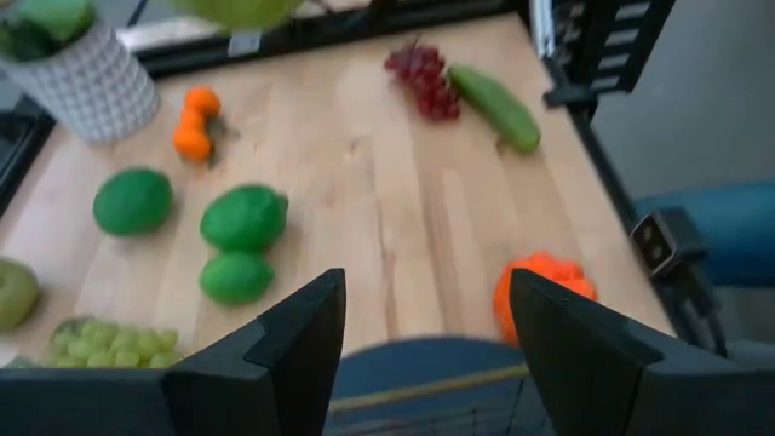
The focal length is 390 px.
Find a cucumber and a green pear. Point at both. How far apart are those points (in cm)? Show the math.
Cucumber: at (482, 92), depth: about 45.9 cm
Green pear: at (19, 291), depth: about 39.3 cm
Difference across the image: about 53.2 cm
Depth difference = 45.9 - 39.3 = 6.6 cm
Straight-line distance = sqrt(difference across the image^2 + depth difference^2) = sqrt(53.2^2 + 6.6^2) = 53.6 cm
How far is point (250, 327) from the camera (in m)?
0.071
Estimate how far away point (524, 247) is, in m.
0.376
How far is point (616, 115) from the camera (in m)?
1.531
